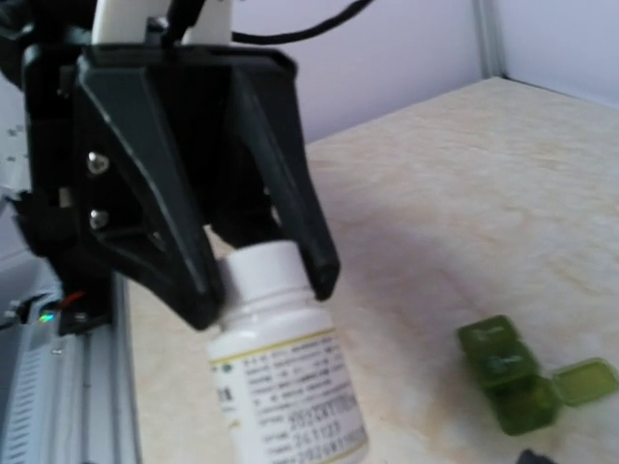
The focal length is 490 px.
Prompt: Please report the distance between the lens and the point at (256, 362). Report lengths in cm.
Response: It's roughly 10.8 cm from the lens.

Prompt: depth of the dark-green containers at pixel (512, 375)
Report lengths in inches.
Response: That's 11.6 in.

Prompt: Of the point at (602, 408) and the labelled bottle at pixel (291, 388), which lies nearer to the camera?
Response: Going with the labelled bottle at pixel (291, 388).

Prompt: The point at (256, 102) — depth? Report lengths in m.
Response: I'd say 0.151 m.

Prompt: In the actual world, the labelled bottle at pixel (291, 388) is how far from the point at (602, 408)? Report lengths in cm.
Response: It comes to 27.0 cm.

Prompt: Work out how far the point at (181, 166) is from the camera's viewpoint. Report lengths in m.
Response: 0.125 m.

